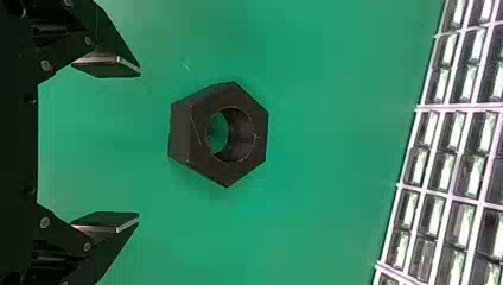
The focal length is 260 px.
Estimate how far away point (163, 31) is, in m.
0.24
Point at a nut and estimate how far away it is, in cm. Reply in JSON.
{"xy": [224, 97], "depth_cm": 22.7}
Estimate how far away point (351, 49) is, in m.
0.39
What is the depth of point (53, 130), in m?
0.20
